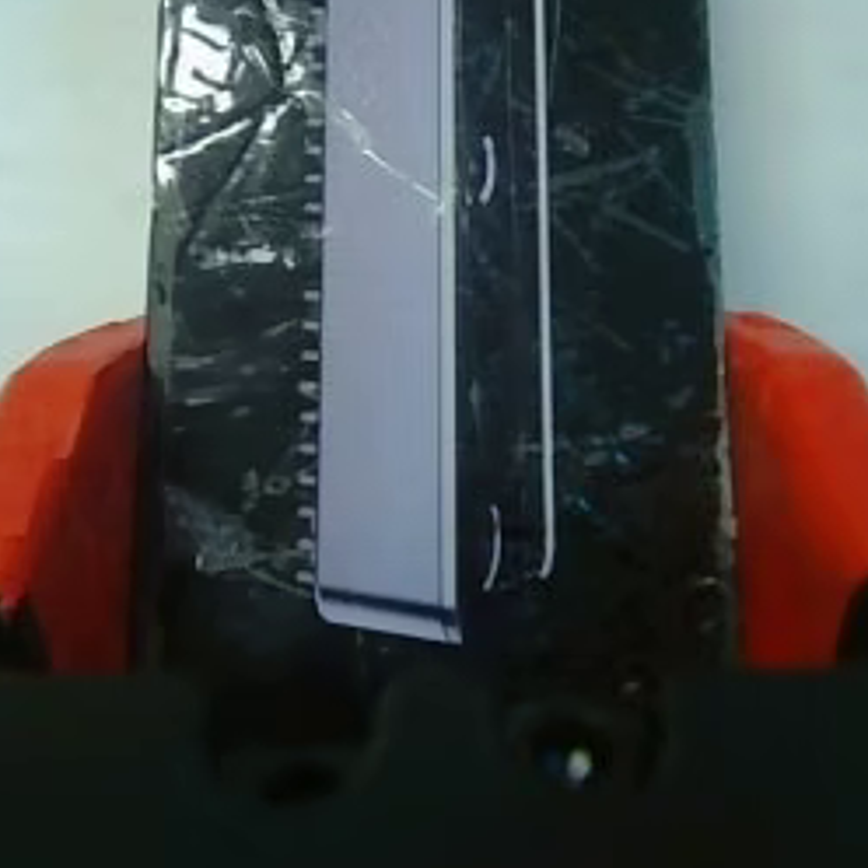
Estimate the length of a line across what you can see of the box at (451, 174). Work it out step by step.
Physical size: about 5.6 cm
Edge pixels: (160, 172), (713, 177)
Size in pixels = sqrt((713 - 160)^2 + (177 - 172)^2) = 553 px
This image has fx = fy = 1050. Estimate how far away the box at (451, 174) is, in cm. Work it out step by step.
Depth = focal length * physical size / size in pixels = 1050 * 5.6 / 553 = 10.6 cm
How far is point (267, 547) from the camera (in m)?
0.099
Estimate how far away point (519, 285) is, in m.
0.102
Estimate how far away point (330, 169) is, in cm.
10.5
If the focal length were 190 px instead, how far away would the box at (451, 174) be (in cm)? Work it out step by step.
Depth = focal length * physical size / size in pixels = 190 * 5.6 / 553 = 1.9 cm
